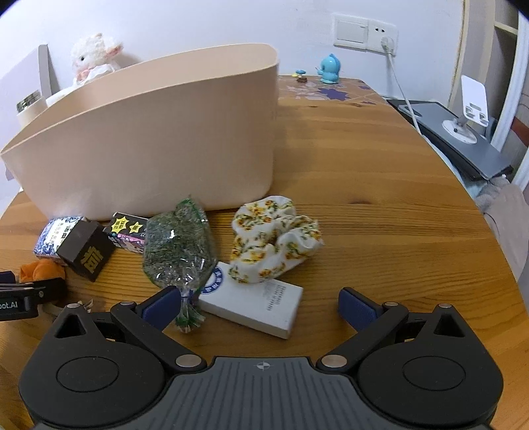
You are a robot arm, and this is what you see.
Q1. To move the plush lamb away from the middle of the image, do I slide it left or right?
(1) right
(2) left
A1. 2

Q2. Measuring in pixels up from the bottom edge of the photo, is the floral scrunchie at a greater height than the blue figurine?
(1) yes
(2) no
A2. 2

Q3. Using the usual image convention with the origin at the top-left corner, which has a smaller row index: the floral scrunchie or the plush lamb?
(1) the plush lamb
(2) the floral scrunchie
A3. 1

Q4. To stop the plush lamb from being pushed sideways into the floral scrunchie, which side of the plush lamb should a stopper go on, left or right, as the camera sees it?
(1) right
(2) left
A4. 1

Q5. Would a camera move just long enough to touch the floral scrunchie be too short to touch the blue figurine?
(1) yes
(2) no
A5. 1

Q6. In a re-render with exponential distance fog, which would show weaker contrast, the blue figurine or the floral scrunchie?
(1) the blue figurine
(2) the floral scrunchie
A6. 1

